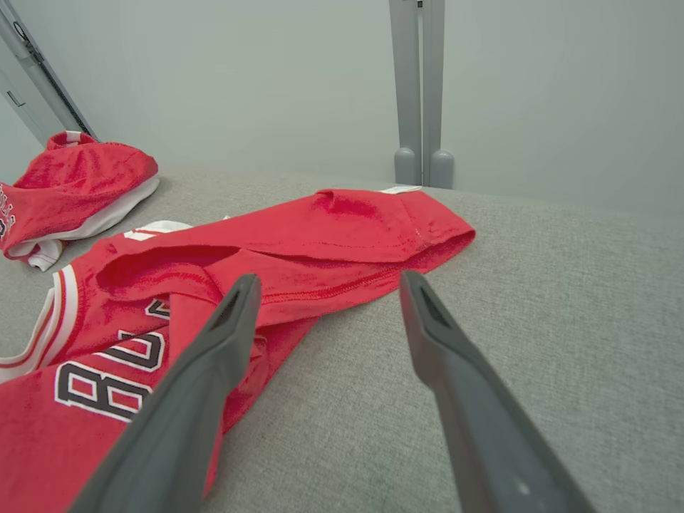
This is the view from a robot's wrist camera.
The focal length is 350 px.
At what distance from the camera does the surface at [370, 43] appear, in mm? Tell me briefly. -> Measured from the camera, the surface at [370, 43] is 545 millimeters away.
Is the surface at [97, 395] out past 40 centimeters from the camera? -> no
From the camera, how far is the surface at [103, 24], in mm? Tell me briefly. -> The surface at [103, 24] appears at a camera distance of 730 millimeters.
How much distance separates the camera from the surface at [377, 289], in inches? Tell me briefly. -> The range from the camera to the surface at [377, 289] is 9.8 inches.
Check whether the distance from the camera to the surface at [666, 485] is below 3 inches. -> no
